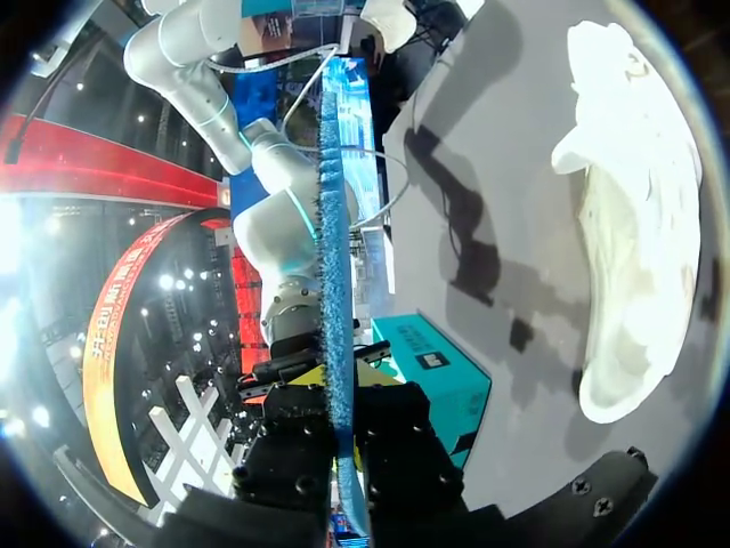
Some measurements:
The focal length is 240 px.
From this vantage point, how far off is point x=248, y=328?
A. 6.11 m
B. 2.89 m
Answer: A. 6.11 m
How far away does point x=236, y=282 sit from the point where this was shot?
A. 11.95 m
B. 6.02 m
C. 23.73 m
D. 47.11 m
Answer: B. 6.02 m
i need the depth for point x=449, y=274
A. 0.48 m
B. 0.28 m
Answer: A. 0.48 m
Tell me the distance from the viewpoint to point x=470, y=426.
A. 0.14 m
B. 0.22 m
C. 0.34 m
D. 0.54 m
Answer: C. 0.34 m
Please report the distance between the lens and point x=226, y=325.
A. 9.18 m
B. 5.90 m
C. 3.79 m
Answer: B. 5.90 m
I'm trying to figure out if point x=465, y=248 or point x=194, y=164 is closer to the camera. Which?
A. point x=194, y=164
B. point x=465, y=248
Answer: B. point x=465, y=248
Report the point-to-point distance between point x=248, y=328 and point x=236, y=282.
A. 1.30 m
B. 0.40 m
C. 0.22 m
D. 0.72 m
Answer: A. 1.30 m
